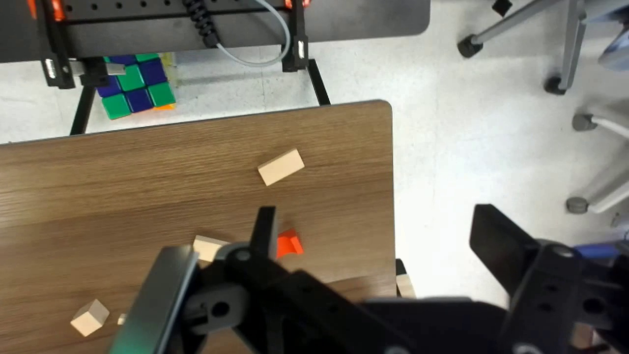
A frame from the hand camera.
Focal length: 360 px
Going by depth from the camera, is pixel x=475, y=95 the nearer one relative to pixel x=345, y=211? No
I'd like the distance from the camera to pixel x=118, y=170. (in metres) Roughly 0.47 metres from the viewpoint.
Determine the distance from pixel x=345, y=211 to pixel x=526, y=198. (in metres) ~1.31 metres
